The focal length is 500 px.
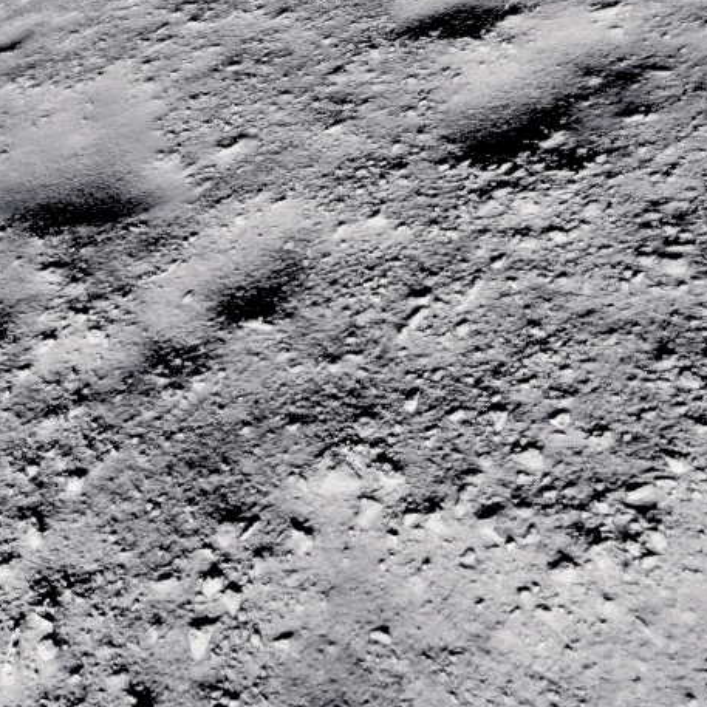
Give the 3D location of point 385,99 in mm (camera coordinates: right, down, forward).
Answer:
(171, -1346, 2485)

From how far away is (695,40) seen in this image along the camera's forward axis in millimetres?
2136

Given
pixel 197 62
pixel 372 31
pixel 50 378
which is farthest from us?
pixel 197 62

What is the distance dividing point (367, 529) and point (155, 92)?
9.94 feet

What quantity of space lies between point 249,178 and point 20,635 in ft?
6.55

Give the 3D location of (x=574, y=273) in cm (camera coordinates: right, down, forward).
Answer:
(78, -29, 175)

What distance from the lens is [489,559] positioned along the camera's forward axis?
1400mm

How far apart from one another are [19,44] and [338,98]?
3.44 m

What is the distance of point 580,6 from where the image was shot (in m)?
2.44

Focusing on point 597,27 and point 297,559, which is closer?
point 297,559

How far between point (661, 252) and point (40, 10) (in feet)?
18.5

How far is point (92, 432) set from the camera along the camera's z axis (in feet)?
6.30

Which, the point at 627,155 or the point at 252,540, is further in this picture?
the point at 627,155

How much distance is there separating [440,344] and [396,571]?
727 mm

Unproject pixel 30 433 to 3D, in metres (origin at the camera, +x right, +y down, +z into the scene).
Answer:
(-1.28, 0.31, 1.98)

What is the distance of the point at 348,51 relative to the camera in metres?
2.78

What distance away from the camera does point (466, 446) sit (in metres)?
1.56

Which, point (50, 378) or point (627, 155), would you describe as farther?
point (50, 378)

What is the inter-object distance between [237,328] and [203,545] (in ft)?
2.60

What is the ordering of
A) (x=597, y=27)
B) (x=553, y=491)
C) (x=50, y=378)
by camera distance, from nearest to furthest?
(x=553, y=491) → (x=50, y=378) → (x=597, y=27)

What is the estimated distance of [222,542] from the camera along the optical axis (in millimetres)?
1609

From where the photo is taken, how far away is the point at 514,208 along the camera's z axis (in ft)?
6.43

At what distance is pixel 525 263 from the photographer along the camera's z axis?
182 centimetres
